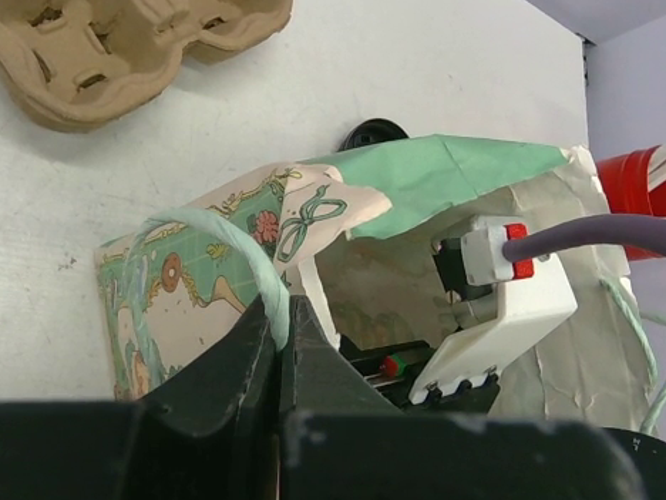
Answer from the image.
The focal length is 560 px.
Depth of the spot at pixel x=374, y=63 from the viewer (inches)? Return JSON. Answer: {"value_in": 21.2}
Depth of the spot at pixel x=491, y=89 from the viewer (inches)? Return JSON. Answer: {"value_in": 25.6}
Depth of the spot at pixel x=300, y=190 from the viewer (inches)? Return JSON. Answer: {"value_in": 6.6}
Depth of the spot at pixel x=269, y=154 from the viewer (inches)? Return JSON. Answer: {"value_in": 17.7}
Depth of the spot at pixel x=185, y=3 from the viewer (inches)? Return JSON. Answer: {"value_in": 13.6}
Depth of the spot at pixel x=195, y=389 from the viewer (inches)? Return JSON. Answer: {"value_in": 3.2}
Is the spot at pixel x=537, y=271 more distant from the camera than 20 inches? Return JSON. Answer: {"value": false}
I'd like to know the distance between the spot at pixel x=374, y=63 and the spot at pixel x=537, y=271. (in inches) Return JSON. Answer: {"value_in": 14.7}
